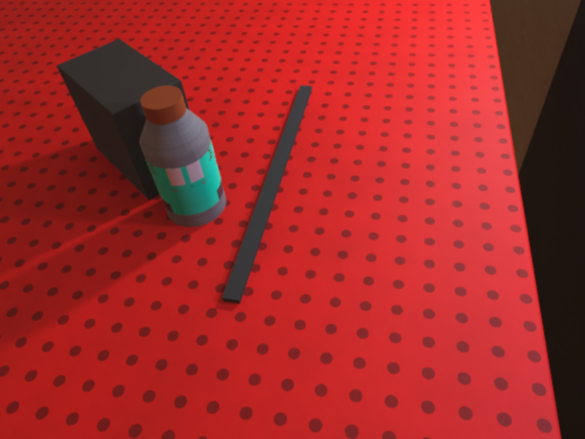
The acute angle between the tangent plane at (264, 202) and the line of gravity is 90°.
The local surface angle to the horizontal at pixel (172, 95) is 0°.
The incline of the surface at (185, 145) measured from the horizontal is 59°.
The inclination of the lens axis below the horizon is 48°.
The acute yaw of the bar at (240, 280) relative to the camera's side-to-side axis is 78°.
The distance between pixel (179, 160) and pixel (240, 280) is 100 mm.
